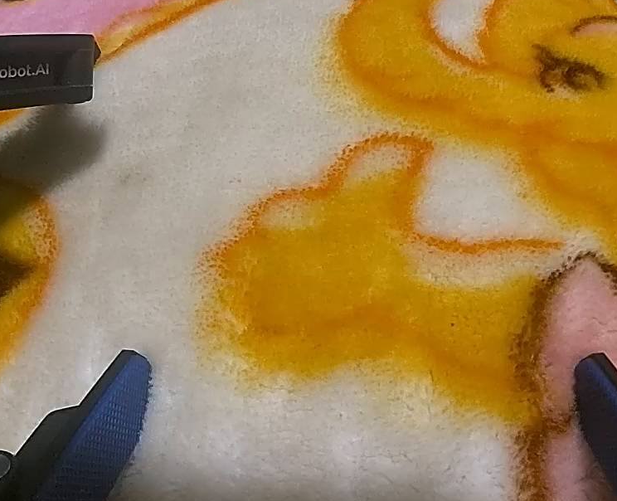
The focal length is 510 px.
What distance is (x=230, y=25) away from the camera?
0.589 ft

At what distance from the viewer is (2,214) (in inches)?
5.51

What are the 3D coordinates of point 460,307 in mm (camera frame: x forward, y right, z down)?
(111, 34, 13)

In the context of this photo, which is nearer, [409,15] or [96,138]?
[96,138]

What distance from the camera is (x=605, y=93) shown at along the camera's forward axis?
145 millimetres

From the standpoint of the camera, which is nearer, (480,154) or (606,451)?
(606,451)

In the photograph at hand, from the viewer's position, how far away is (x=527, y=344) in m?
0.105

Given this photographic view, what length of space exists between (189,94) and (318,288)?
84mm

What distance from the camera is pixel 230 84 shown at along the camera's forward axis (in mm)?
159

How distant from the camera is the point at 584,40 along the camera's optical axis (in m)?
0.162

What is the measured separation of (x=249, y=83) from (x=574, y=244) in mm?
110

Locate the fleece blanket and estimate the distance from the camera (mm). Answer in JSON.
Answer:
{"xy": [368, 170], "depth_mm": 134}

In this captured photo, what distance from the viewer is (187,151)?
14.5 cm

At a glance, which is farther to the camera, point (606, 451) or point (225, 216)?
point (225, 216)

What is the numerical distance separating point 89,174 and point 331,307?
0.086m

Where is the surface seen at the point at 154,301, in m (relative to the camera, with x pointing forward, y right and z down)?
(0.120, -0.037, 0.013)

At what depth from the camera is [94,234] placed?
0.434 ft

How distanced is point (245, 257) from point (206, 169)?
1.26 inches
